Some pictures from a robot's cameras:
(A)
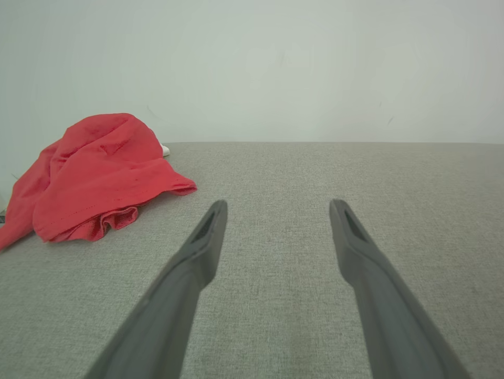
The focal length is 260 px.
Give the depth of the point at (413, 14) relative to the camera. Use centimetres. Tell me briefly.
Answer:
Maybe 48.8 centimetres.
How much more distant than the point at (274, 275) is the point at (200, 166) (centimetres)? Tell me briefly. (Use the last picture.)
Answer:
It's 17.7 centimetres deeper.
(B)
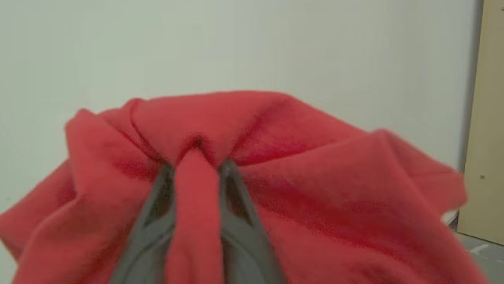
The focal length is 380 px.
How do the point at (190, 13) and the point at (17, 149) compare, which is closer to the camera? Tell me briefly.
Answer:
The point at (17, 149) is the nearer one.
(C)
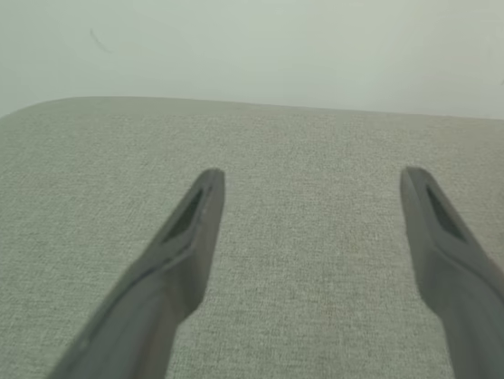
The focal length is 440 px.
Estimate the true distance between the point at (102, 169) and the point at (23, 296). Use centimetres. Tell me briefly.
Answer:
Close to 12.8 centimetres.
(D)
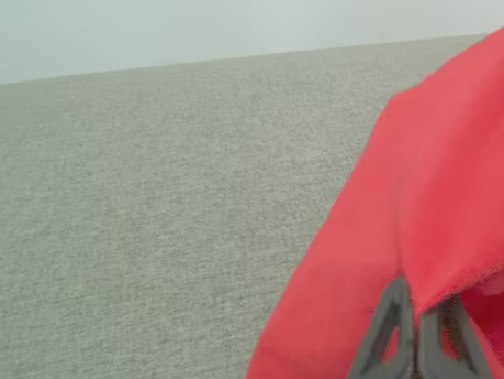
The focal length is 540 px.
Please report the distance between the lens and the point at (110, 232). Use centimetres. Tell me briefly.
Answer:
I'd estimate 23.8 centimetres.
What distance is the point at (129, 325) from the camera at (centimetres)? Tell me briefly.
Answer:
I'd estimate 19.3 centimetres.
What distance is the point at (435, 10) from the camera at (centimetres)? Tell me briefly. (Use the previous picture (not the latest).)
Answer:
54.3 centimetres or so.
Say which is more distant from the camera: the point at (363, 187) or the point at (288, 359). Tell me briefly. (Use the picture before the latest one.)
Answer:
The point at (363, 187) lies farther out.
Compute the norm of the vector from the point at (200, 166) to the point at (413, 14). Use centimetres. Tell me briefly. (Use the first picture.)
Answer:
I'd say 53.1 centimetres.
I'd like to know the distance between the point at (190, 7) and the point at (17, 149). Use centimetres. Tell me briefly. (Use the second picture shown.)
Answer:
Estimated: 24.7 centimetres.
